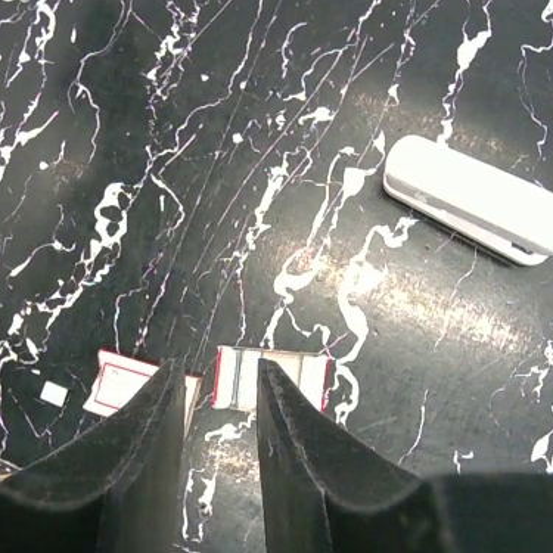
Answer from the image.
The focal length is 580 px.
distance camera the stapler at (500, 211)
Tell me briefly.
Maybe 30.2cm.
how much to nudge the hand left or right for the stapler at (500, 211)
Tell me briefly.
14.6cm right.
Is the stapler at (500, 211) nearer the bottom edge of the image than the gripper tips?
No.
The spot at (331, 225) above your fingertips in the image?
Yes.
